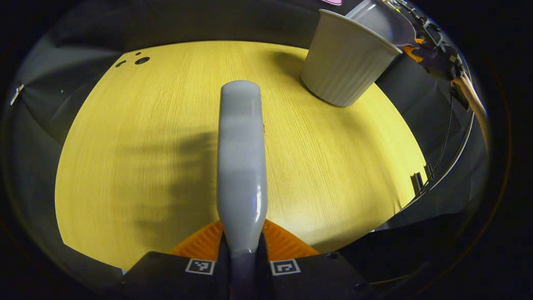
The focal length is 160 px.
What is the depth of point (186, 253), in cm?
7.9
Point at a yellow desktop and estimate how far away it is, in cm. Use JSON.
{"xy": [132, 163], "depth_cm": 23.9}
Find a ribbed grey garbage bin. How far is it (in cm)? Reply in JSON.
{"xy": [345, 60], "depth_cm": 24.4}
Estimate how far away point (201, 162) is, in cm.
25.8
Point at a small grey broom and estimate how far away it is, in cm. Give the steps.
Pixel: (242, 153)
Edge pixels: (217, 203), (267, 203)
Apparent span = 267 - 217 = 50 px
Real span ≈ 3.4 cm
Distance = focal length * real span / apparent span = 160 * 3.4 / 50 = 10.9 cm
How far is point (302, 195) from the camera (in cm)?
24.9
